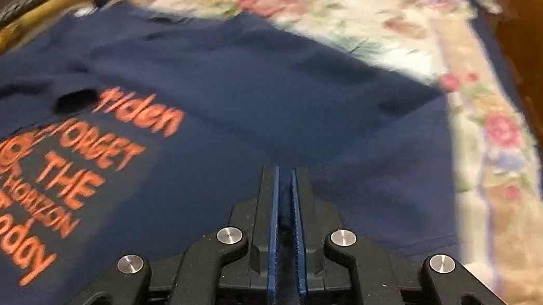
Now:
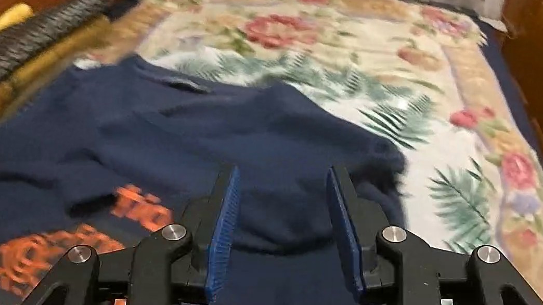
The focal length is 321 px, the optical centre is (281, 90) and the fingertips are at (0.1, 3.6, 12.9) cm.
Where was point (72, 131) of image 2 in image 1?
[67, 53]
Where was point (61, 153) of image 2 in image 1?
[55, 68]
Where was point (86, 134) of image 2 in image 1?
[79, 54]
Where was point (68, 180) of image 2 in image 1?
[58, 83]
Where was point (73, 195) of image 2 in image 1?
[60, 92]
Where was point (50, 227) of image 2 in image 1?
[39, 124]
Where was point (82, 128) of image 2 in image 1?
[76, 51]
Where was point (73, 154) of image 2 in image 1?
[66, 67]
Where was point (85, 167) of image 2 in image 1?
[74, 75]
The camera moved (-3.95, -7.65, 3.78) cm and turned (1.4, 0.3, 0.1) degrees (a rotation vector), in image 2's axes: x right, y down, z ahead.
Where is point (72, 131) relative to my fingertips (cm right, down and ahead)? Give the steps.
Same point in image 1: (67, 53)
Lens distortion: too large to triangulate
Estimated depth ≈ 27.9 cm
Right of the camera ≈ -21.6 cm
Down from the camera ≈ 4.2 cm
From the fingertips = (right, down, depth) - fingertips = (-21.6, 4.2, 27.9) - (0.1, 3.6, 12.9) = (-21.7, 0.6, 15.0) cm
Between the fingers? no
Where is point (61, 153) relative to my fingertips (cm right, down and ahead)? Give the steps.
Same point in image 1: (55, 68)
Lens distortion: too large to triangulate
Estimated depth ≈ 25.4 cm
Right of the camera ≈ -21.4 cm
Down from the camera ≈ 6.2 cm
From the fingertips = (right, down, depth) - fingertips = (-21.4, 6.2, 25.4) - (0.1, 3.6, 12.9) = (-21.5, 2.6, 12.5) cm
Between the fingers? no
